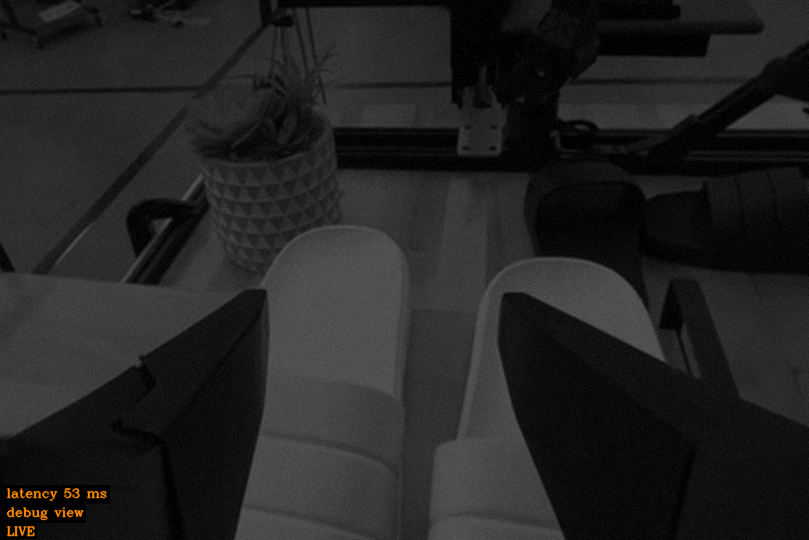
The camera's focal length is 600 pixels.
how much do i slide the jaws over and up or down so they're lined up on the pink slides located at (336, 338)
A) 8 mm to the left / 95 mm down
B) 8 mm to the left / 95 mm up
A
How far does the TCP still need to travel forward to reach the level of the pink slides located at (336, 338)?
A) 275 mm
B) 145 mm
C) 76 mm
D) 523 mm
B
